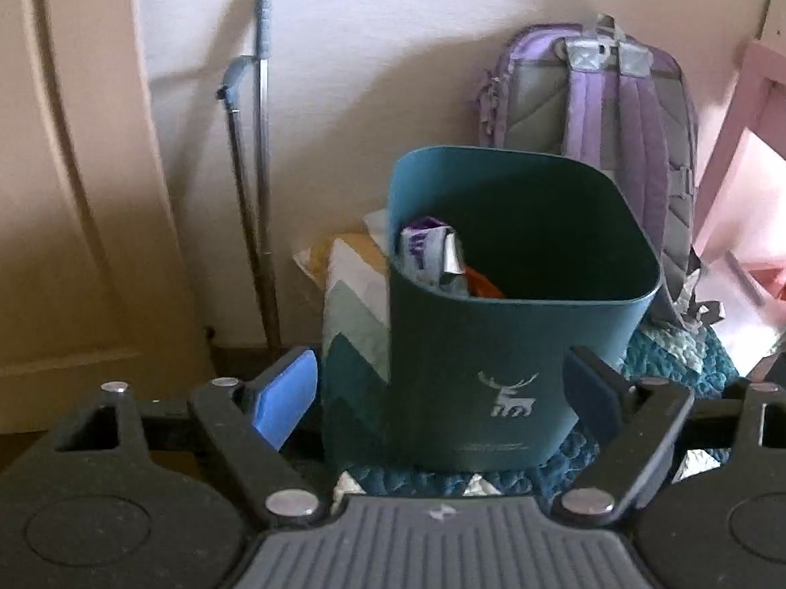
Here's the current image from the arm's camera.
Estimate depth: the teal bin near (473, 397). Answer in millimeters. 408 mm.
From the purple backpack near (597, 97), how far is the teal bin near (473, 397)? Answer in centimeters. 43.8 cm.
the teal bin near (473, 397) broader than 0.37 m Nope.
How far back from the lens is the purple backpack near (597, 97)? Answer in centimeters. 64.0 cm.
